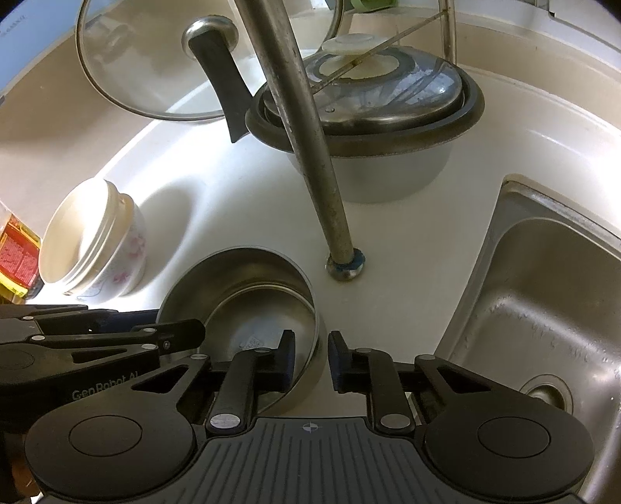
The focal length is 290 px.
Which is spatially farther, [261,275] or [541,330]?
[541,330]

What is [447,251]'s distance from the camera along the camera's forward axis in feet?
0.658

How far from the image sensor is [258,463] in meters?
0.043

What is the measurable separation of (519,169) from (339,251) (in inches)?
8.53

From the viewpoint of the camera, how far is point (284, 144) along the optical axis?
7.11 inches

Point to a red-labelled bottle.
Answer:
(18, 260)

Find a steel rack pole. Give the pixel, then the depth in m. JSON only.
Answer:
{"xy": [311, 156], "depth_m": 0.127}

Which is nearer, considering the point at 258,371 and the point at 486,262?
the point at 258,371

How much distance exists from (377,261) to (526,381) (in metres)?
0.286

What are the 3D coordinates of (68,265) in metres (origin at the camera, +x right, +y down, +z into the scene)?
(-0.262, 0.001, 0.248)

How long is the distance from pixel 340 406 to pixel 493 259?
0.196 m

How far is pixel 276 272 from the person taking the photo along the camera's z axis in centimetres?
17.9

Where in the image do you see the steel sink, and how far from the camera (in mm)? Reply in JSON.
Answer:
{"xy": [544, 311], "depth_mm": 282}

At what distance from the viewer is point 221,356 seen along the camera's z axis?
0.181 metres

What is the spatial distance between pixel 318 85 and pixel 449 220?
0.491 ft

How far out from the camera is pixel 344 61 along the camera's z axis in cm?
17.9

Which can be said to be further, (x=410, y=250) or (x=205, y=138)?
(x=205, y=138)

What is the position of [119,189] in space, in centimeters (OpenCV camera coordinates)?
(-27.6, -11.5, 36.4)

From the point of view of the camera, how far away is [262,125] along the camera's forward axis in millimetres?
197

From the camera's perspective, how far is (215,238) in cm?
27.3
